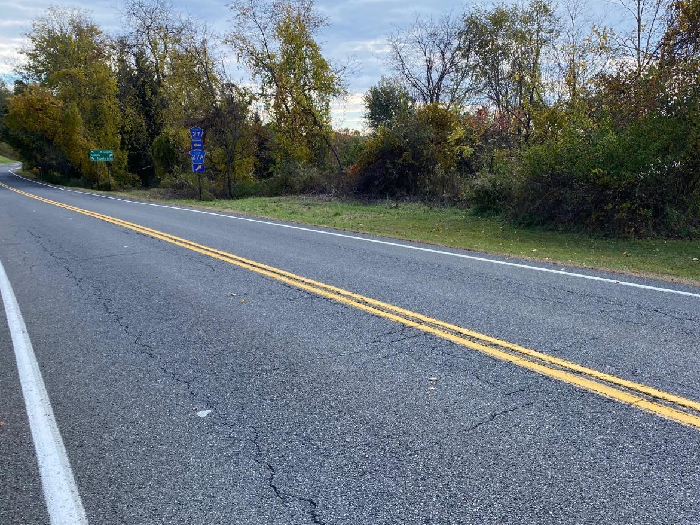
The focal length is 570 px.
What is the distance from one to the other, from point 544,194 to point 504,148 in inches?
369

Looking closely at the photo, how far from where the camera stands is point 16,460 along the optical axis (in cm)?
359

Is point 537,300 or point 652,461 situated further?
point 537,300

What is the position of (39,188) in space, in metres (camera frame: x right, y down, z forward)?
(-23.36, -5.56, 44.88)

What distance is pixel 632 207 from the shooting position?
13.2 meters

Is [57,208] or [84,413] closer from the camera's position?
[84,413]

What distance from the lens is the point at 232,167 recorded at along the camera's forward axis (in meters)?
34.8

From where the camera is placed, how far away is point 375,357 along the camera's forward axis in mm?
5022

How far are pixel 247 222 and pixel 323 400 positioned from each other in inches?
523

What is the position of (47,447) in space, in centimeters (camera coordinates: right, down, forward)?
(-193, 119, 373)

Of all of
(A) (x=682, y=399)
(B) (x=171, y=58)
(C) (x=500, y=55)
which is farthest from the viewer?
(B) (x=171, y=58)

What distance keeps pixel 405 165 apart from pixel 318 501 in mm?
22429

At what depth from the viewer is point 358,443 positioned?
353 centimetres

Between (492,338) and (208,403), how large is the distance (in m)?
2.64

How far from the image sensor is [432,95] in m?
29.4

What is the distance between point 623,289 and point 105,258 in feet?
29.2

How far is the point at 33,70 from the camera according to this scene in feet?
172

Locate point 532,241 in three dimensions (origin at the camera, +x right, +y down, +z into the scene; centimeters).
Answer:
(419, -49, 1282)

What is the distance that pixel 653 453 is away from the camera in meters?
3.16

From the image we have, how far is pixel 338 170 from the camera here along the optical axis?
31363mm

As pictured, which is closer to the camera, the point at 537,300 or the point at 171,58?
the point at 537,300

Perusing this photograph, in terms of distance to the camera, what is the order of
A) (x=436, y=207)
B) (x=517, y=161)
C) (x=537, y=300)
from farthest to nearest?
(x=436, y=207), (x=517, y=161), (x=537, y=300)

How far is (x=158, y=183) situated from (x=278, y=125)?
17.4m
